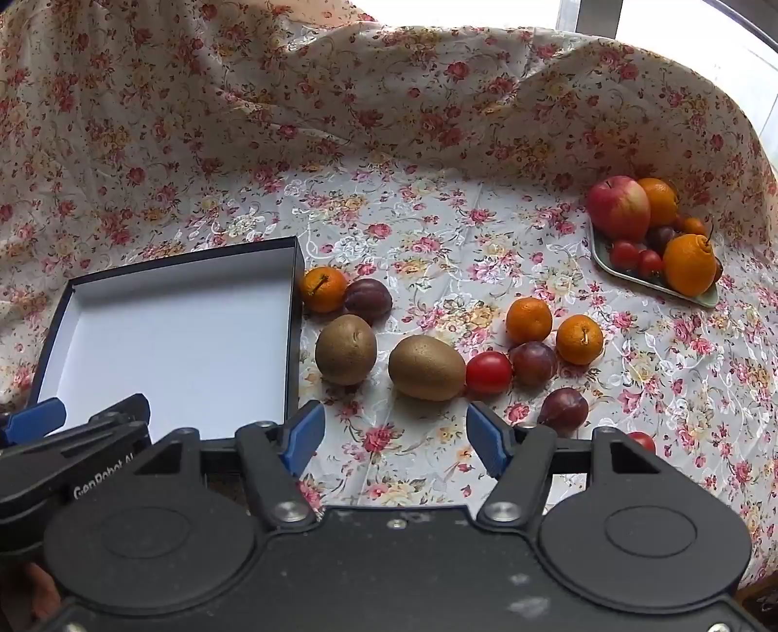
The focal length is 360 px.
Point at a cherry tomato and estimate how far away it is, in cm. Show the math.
Pixel: (490, 372)
Endpoints: (489, 351), (489, 394)
Size in pixels = 394 - 351 = 43 px
Real size ≈ 3.2 cm
Depth = focal length · real size / size in pixels = 360 · 3.2 / 43 = 26.8 cm
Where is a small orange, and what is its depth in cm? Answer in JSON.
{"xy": [579, 336], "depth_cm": 26.4}
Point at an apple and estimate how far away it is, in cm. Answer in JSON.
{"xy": [617, 202], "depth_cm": 31.0}
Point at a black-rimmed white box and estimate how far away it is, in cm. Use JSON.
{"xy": [198, 332], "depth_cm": 30.7}
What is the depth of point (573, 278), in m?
0.334
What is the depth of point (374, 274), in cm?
34.2
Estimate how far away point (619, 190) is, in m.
0.310
